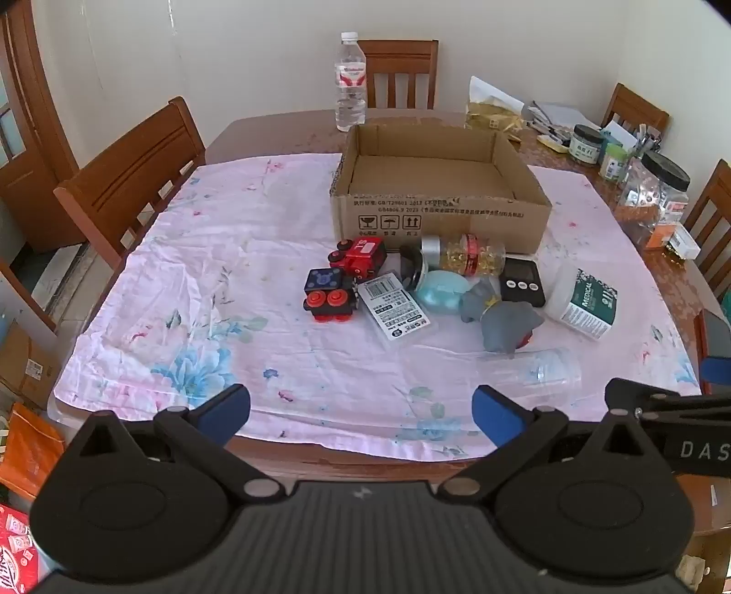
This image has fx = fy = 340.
I wonder if the point at 603,85 is further away from the camera than the point at 642,317. Answer yes or no.
yes
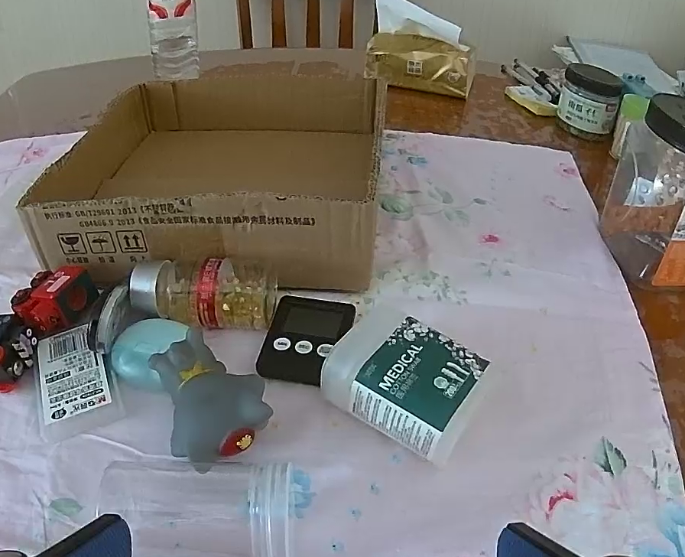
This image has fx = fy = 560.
I wonder if the point at 304,343 is further away from the camera than the point at 615,515. Answer yes or no.
yes
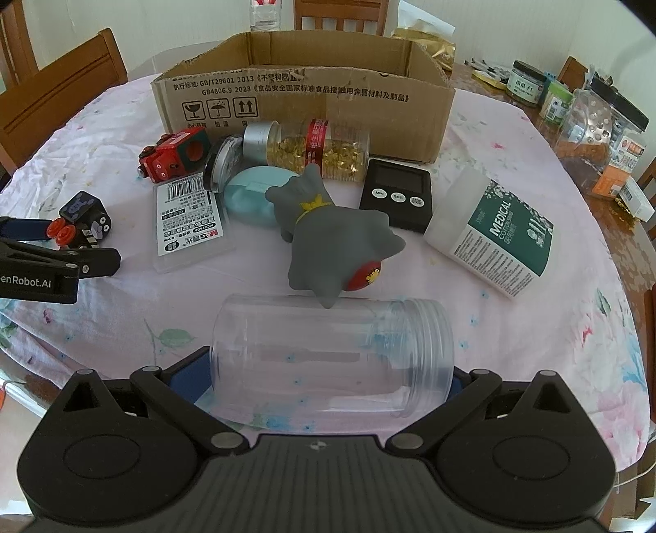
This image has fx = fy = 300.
I wonder if the point at 453,223 is further away from the camera than the point at 255,139. Answer yes or no.
no
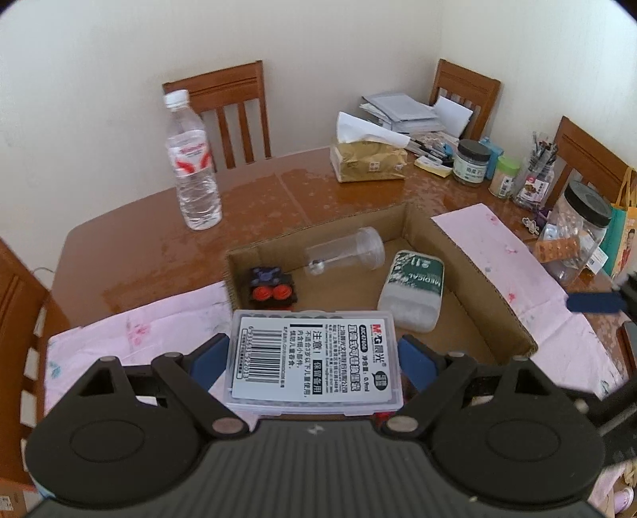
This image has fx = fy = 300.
I wonder if the point at 250,150 is further away from the camera than the point at 287,173. Answer yes or no.
yes
